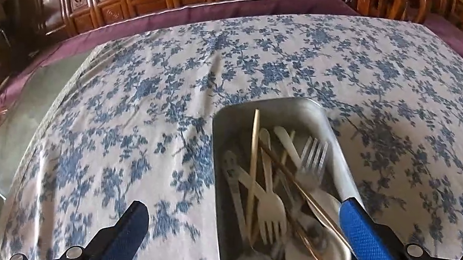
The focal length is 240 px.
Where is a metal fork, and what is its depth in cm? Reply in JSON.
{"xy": [310, 172], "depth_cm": 23.4}
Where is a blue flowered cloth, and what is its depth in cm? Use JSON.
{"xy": [426, 138], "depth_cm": 27.4}
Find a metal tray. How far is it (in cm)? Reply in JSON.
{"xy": [302, 115], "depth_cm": 27.6}
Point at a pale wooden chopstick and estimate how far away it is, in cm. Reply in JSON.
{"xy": [256, 115], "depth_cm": 25.5}
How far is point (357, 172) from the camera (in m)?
0.253
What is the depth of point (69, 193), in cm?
25.6
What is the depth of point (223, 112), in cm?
26.0
